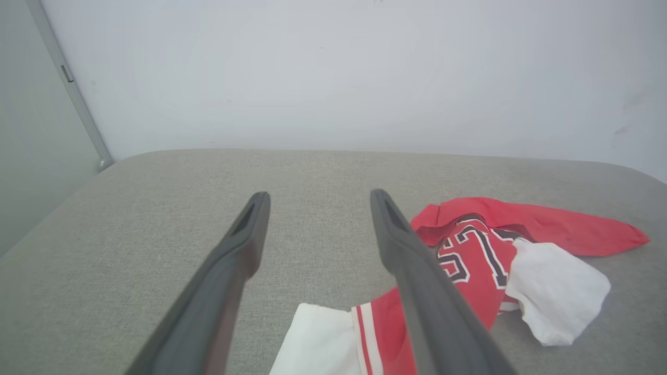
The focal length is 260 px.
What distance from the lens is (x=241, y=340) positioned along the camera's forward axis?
8.11 inches

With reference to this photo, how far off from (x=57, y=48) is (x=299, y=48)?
51.2 cm

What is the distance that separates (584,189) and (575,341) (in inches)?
12.42

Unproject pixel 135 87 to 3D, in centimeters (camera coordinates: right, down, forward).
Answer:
(-44.9, -21.2, 57.1)

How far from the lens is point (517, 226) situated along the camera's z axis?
0.282m

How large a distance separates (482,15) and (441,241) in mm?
510

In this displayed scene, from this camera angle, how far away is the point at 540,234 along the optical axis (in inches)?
10.96

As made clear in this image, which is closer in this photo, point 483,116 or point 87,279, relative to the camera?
point 87,279

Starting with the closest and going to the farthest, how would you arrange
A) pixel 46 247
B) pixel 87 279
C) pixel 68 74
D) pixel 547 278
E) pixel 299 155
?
pixel 547 278 → pixel 87 279 → pixel 46 247 → pixel 299 155 → pixel 68 74

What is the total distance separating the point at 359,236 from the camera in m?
0.298

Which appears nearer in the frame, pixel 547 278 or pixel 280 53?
pixel 547 278

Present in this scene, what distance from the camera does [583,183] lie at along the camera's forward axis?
1.416 feet

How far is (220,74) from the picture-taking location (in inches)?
22.15

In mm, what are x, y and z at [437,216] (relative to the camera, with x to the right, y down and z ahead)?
(120, 41, 289)

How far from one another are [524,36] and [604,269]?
1.654 feet

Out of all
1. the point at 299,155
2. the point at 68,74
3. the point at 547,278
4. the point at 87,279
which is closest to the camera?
the point at 547,278

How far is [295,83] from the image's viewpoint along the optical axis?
0.578 m

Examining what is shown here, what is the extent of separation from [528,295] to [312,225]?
21.8 cm

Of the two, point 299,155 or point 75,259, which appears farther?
point 299,155

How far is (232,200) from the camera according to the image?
0.343 m

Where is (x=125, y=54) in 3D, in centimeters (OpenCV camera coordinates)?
(-44.3, -27.1, 53.0)

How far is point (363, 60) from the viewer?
0.556 meters

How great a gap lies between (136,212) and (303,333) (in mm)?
269
